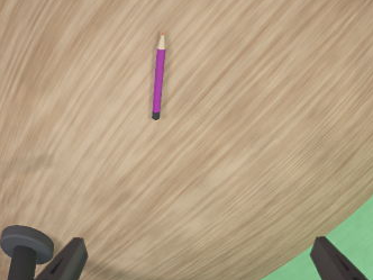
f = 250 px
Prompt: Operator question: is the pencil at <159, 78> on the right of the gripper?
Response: No.

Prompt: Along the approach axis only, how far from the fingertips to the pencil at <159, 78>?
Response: About 0.144 meters, forward only.

